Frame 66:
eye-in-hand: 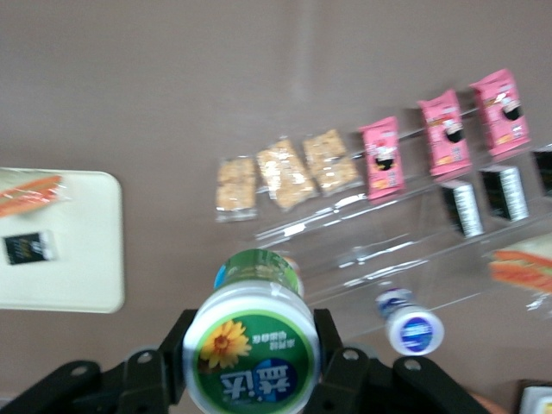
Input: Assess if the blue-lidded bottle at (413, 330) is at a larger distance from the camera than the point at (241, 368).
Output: yes
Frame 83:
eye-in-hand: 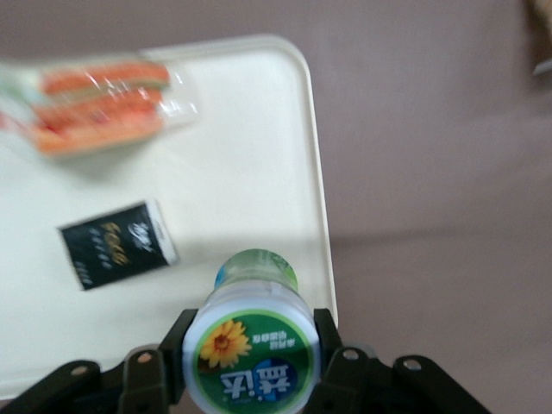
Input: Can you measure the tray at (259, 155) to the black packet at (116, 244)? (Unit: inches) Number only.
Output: 5.2
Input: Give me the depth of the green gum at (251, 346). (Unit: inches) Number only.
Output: 4.9
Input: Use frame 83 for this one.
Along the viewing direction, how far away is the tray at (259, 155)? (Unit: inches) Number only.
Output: 10.8
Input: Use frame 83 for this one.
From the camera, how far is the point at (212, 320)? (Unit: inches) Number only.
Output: 4.8
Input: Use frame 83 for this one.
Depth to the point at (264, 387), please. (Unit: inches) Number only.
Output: 4.9
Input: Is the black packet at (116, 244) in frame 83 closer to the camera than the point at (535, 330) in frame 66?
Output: yes
